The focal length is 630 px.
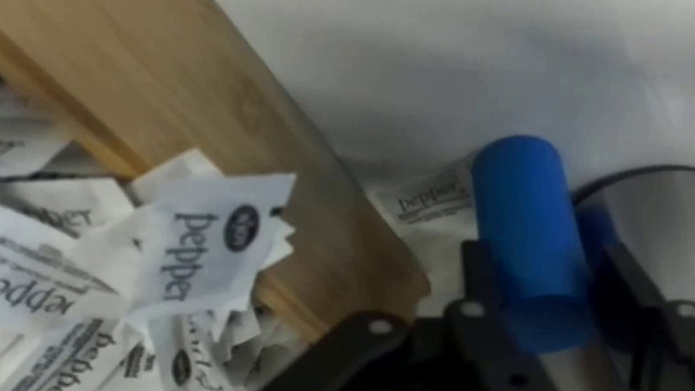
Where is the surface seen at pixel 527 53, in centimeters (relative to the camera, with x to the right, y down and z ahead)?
(5.0, -4.0, 17.2)

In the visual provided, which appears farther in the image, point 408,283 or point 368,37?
point 408,283

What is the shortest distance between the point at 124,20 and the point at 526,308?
111 millimetres

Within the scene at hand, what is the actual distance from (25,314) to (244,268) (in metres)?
0.043

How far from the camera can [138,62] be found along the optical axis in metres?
0.133

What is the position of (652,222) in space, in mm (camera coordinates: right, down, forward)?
(92, 8, 180)

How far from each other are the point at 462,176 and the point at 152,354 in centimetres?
11.0

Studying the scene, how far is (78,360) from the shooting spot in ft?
0.474

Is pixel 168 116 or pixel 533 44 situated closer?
pixel 168 116

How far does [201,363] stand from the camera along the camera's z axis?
14.6 centimetres

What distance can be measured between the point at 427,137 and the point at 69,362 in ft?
0.373

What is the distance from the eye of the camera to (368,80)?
7.20 inches

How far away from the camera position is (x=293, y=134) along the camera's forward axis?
0.181m

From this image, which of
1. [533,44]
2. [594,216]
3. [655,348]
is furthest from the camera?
[594,216]

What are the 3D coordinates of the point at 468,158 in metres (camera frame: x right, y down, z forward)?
(0.039, -0.012, 0.202)

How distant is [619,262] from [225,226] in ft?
0.298

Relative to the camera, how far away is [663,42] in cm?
16.6

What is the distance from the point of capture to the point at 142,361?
5.99 inches

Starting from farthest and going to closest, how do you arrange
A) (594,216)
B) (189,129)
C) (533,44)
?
(594,216), (533,44), (189,129)

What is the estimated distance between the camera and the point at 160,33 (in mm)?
142

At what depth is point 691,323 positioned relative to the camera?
0.114m

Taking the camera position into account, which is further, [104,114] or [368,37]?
[368,37]

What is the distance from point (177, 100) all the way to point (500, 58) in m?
0.088
